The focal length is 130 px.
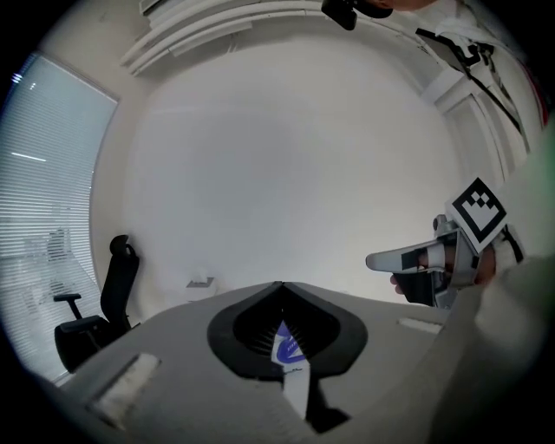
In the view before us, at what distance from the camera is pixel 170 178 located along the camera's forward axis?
63.1 cm

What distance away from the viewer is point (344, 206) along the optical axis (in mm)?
533

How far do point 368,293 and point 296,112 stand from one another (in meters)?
0.981

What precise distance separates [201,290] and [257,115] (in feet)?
2.903

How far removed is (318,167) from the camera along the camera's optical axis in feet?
1.783

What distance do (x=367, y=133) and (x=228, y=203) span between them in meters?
0.770

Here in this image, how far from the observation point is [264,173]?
57.0cm

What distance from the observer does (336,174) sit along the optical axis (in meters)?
0.536

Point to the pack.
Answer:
[290, 348]

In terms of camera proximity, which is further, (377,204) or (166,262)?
(166,262)

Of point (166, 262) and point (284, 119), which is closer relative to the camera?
point (284, 119)

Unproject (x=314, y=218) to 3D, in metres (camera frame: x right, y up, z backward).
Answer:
(0.154, 0.001, -0.549)

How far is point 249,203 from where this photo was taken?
0.579 m

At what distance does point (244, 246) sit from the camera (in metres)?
0.584

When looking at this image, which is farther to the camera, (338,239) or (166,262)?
(166,262)

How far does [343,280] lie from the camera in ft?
1.771

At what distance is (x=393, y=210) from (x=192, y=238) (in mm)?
1017

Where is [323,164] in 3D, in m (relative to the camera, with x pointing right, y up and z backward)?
(0.203, 0.245, -0.541)
